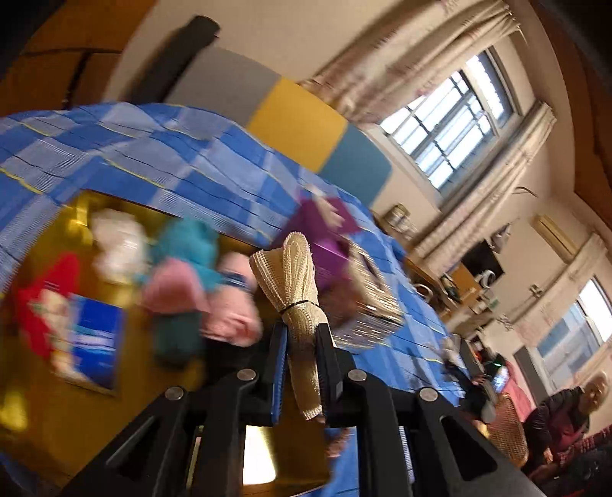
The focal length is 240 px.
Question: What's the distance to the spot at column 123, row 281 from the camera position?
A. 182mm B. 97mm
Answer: A. 182mm

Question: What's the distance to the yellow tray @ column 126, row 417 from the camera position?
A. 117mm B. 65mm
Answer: A. 117mm

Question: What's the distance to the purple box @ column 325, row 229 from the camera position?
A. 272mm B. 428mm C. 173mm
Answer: A. 272mm

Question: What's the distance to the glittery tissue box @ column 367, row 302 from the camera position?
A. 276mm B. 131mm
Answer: A. 276mm

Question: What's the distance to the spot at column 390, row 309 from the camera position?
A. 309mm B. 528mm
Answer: A. 309mm

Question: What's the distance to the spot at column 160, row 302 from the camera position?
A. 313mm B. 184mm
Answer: B. 184mm

